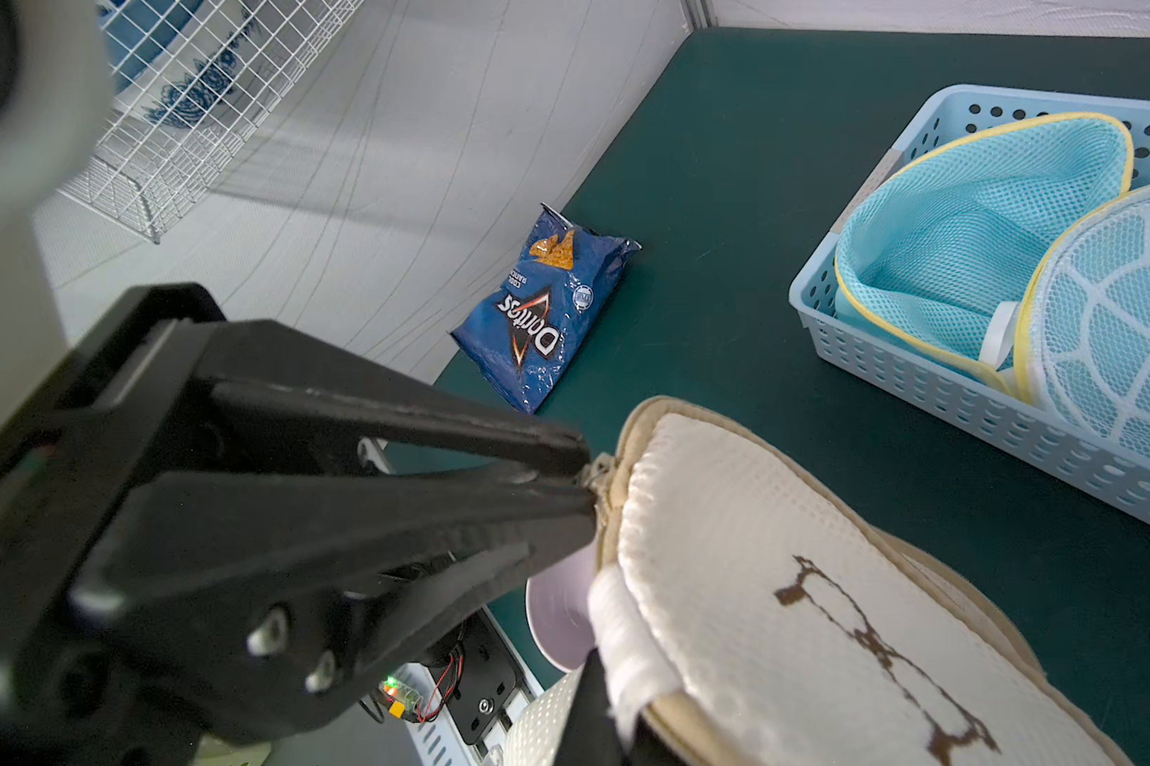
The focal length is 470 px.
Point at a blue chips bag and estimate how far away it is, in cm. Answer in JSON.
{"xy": [524, 331], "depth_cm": 55.7}
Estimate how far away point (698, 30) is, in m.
0.719
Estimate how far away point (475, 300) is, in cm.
68.2
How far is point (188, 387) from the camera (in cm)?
8.8
